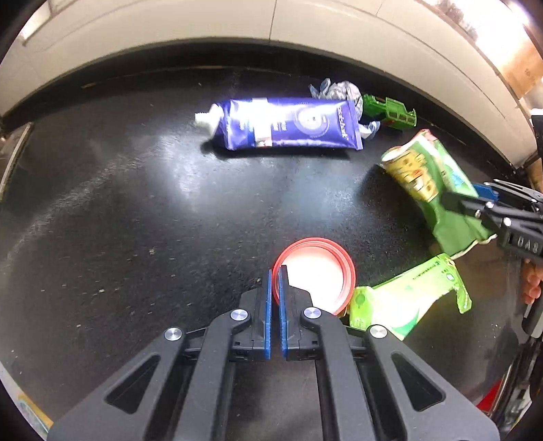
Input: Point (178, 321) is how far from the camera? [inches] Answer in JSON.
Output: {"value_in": 5.0}
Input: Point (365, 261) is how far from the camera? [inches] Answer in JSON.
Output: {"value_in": 6.4}
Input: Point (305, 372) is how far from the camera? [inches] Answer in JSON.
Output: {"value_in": 5.0}
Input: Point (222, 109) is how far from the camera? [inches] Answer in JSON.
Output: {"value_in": 6.4}
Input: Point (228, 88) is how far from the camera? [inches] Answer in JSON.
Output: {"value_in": 8.0}
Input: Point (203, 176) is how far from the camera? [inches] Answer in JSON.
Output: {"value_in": 6.5}
